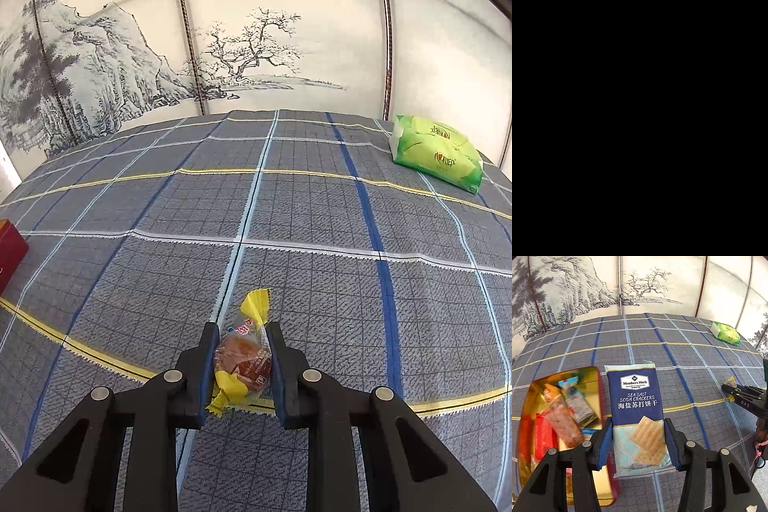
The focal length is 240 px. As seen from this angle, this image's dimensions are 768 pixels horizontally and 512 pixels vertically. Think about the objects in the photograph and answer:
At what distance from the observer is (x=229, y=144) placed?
0.319 meters

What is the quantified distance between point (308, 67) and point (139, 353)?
2.113ft

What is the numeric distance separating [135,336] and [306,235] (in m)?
0.139

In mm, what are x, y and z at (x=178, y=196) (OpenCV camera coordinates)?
(-78, -61, 232)

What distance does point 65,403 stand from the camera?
0.095 meters

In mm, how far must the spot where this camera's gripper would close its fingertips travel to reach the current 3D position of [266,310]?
29

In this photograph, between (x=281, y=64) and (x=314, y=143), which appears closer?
(x=314, y=143)

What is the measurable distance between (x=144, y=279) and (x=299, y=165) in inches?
7.93

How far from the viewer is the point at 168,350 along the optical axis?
12.4 centimetres

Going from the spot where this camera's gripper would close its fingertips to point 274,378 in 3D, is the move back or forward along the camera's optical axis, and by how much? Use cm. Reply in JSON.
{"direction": "back", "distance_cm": 4.3}

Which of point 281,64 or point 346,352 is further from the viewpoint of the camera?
point 281,64

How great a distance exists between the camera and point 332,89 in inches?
18.82

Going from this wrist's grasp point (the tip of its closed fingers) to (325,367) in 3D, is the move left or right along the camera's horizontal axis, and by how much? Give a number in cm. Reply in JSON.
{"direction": "right", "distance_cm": 4.4}

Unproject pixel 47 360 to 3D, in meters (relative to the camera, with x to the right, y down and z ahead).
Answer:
(-0.151, 0.075, 0.114)

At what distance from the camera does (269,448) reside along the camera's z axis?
87 millimetres

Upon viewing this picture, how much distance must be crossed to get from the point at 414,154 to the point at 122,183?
0.377 metres

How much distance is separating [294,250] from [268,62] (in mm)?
555

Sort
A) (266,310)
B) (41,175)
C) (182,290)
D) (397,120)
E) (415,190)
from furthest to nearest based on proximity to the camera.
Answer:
(41,175)
(397,120)
(415,190)
(182,290)
(266,310)

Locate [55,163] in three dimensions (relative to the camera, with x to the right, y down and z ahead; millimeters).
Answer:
(-555, -272, 469)

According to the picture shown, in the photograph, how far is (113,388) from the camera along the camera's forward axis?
0.349 feet

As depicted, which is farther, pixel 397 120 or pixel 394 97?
pixel 394 97

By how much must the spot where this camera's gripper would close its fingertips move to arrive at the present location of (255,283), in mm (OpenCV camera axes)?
(7, -25, 27)

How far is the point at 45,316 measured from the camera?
0.141 meters

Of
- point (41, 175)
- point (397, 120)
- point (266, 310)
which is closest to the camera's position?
point (266, 310)

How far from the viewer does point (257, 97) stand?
532mm

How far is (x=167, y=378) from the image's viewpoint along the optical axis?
0.235ft

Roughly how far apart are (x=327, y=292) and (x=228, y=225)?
9.4 cm
